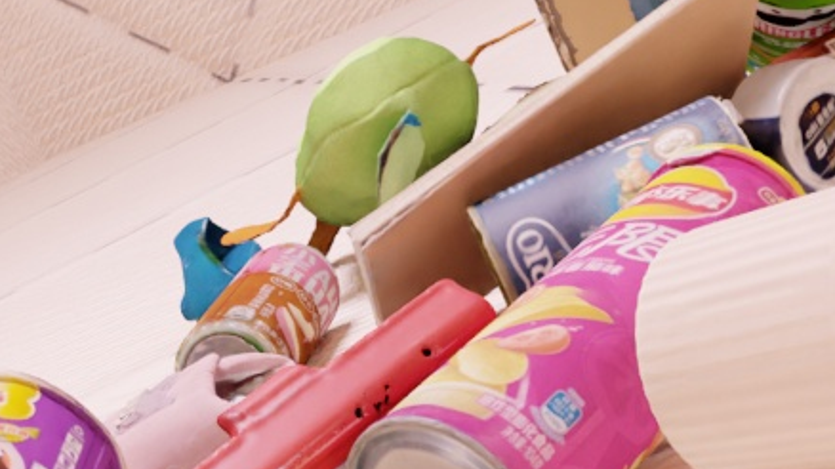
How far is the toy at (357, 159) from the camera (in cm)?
103.5
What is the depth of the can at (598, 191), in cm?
71.7
